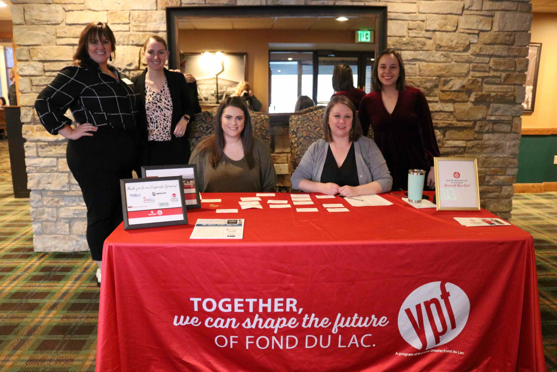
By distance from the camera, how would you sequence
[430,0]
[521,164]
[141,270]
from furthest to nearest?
1. [521,164]
2. [430,0]
3. [141,270]

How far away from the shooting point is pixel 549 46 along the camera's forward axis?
4.87 meters

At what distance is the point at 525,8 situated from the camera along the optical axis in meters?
2.94

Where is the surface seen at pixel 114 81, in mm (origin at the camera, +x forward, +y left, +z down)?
(2189, 881, -562)

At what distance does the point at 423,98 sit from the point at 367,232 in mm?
1435

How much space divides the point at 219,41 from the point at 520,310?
245cm

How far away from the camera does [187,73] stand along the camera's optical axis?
2.93m

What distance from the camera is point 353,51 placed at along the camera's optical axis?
2945 mm

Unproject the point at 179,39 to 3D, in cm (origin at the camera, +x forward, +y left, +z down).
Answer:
(285, 69, -102)

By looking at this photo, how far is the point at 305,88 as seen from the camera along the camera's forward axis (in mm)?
3018

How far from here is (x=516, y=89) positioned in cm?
304

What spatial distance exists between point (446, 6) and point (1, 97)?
1092 cm

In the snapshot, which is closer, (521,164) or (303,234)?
(303,234)

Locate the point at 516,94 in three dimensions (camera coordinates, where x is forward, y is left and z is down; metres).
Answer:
(3.04, -1.77, -0.69)

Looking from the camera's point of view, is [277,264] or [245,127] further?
[245,127]

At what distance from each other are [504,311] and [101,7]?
2894 millimetres

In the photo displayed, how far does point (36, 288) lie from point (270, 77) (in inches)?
80.7

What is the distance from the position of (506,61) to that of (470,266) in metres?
2.30

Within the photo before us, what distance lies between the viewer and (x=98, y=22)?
2111 mm

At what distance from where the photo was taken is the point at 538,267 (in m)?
2.73

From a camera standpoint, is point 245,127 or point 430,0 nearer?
point 245,127

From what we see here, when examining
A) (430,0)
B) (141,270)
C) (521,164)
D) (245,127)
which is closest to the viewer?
(141,270)

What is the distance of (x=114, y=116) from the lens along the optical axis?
2.16 metres
